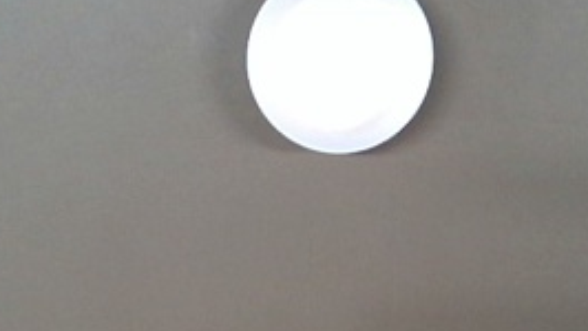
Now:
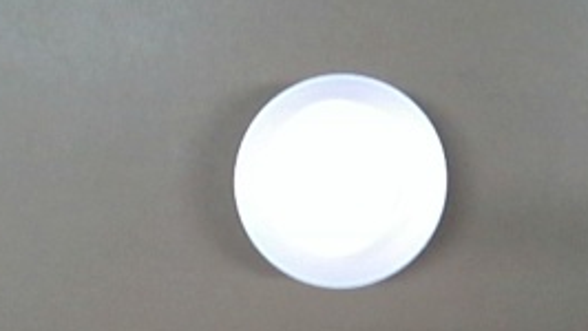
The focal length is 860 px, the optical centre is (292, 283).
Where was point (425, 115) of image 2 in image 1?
[415, 0]
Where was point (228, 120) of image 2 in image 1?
[239, 7]
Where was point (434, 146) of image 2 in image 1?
[422, 27]
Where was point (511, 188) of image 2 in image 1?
[493, 66]
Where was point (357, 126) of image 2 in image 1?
[354, 12]
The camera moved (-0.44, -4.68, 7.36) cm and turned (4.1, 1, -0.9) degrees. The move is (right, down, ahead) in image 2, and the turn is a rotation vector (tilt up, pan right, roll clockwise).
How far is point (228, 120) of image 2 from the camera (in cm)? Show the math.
Match in image 1: (239, 7)
Lens distortion: small
Corrected for the turn = (239, 7) rotated by (-4.1, -1, 0.9) degrees = (229, 72)
Shift in y = 72 - 120 = -48 px
Pixels from centre = 72 - 283 = -211 px
Depth = (focal length × move down - pixels from centre × move ahead) / shift = (860 × (-4.68) - (-211) × 7.36) / (-48) = (-4024.8 - (-1552.96)) / (-48) = -2471.84 / (-48) = 51.5 cm
